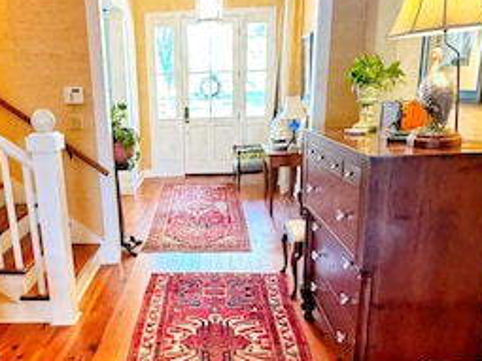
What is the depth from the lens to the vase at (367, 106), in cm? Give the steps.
Opposite edges: (367, 84), (364, 134)
Real size parallel to the image plane ≈ 25.3 cm
Size in pixels = √((367 − 364)² + (134 − 84)²) = 50 px
Focal length ≈ 470 px
Distance = focal length × real size ÷ size in pixels = 470 × 25.3 ÷ 50 = 237.8 cm
